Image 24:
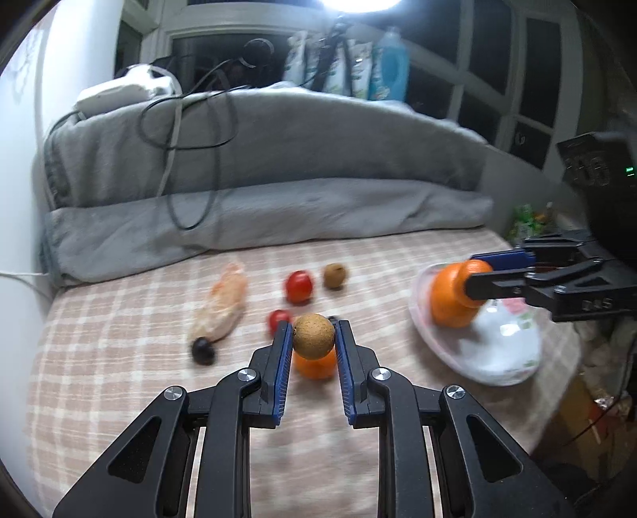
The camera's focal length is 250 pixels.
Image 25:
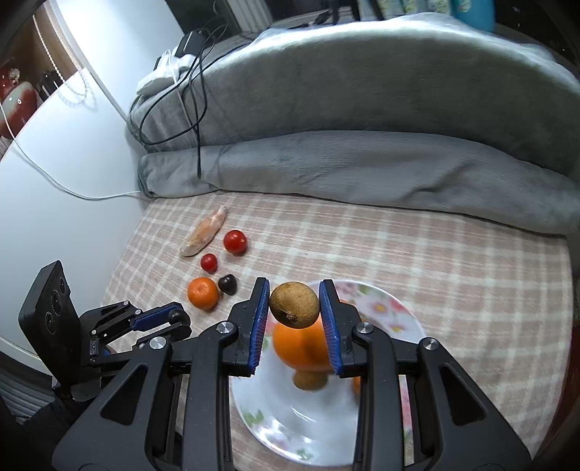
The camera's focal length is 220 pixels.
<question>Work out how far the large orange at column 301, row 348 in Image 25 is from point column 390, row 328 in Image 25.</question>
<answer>About 83 millimeters</answer>
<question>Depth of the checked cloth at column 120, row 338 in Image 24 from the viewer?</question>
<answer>About 179 millimeters</answer>
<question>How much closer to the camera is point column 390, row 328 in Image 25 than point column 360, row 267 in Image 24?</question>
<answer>141 millimeters</answer>
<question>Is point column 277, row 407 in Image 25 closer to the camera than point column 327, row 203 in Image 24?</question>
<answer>Yes</answer>
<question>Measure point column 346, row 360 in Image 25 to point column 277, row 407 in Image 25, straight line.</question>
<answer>About 159 millimeters</answer>
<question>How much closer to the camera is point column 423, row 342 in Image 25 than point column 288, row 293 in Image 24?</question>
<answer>175 millimeters</answer>
